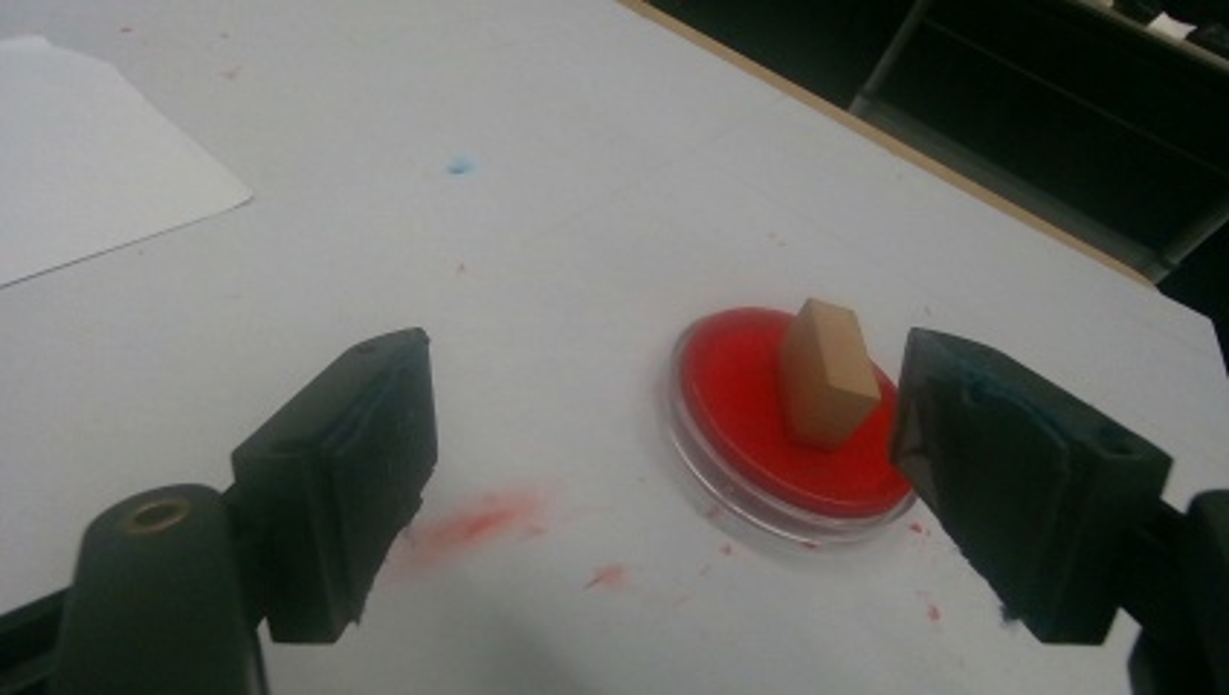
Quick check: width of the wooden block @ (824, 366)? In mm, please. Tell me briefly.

The width of the wooden block @ (824, 366) is 24 mm.

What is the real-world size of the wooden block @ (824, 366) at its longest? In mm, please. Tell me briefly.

Tip to tip, the wooden block @ (824, 366) measures about 39 mm.

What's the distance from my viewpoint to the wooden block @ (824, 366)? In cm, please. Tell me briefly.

The wooden block @ (824, 366) has a depth from the camera of 16 cm.

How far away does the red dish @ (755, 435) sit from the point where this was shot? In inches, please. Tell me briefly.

From where the picture was taken, the red dish @ (755, 435) is about 7 in away.

